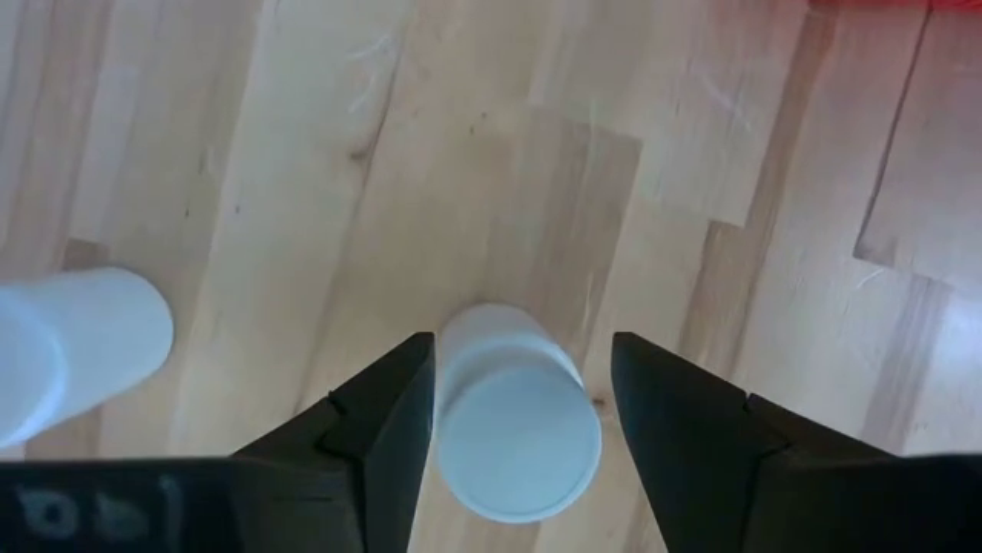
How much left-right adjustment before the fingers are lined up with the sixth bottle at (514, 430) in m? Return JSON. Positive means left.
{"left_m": 0.006}
